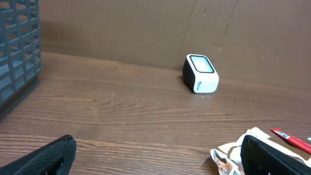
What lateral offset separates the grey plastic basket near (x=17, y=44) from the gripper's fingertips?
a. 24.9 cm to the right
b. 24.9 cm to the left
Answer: b
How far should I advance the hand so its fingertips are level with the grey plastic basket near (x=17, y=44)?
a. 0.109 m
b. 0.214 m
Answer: b
